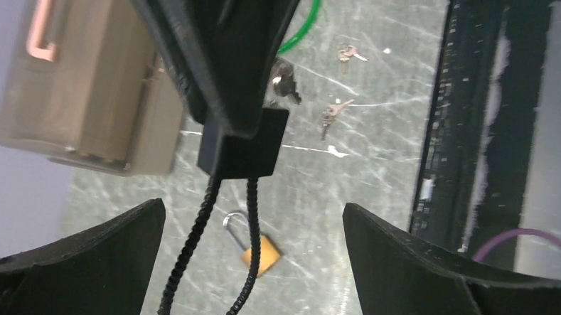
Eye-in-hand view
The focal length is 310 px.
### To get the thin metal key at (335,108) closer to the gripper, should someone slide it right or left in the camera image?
Left.

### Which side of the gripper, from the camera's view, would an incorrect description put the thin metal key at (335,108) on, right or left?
Left.

